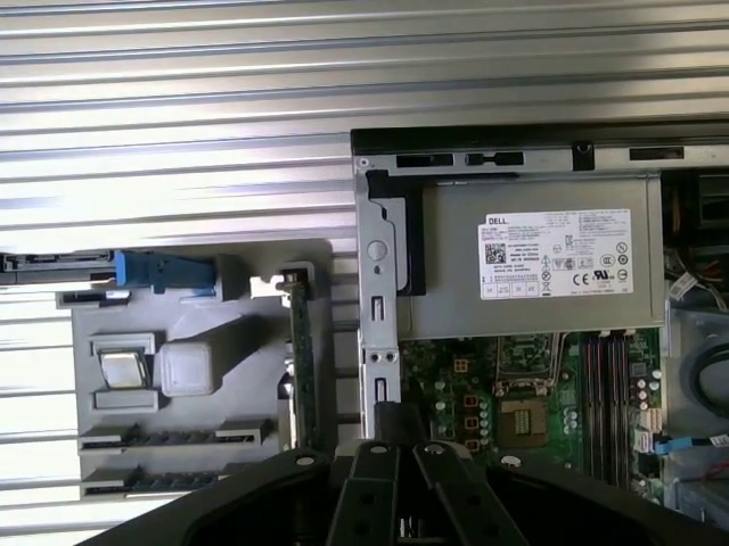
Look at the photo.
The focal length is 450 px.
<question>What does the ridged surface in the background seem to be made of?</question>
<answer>Shiny silver metal, perhaps aluminium.</answer>
<question>In this photo, does pixel 690,439 lie less than 20cm from the point the shot was taken from? Reply YES or NO.</question>
<answer>NO</answer>
<question>What's the camera depth reading for the ram at pixel 302,353? Report lengths in centimetres. Digits only.</question>
<answer>31.6</answer>
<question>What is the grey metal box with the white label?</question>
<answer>It is a Dell computer power supply.</answer>
<question>What depth does the camera see pixel 409,60 at? Report lengths in centimetres. Digits only.</question>
<answer>37.6</answer>
<question>How far would I have to move to get from the ram at pixel 302,353 to pixel 409,60 in a straight line? Report lengths in centimetres. Digits only.</question>
<answer>25.6</answer>
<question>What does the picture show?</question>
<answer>A dark gripper is over an open computer case with a power supply and green circuit board, beside a grey tray of computer parts on a ridged metallic surface.</answer>
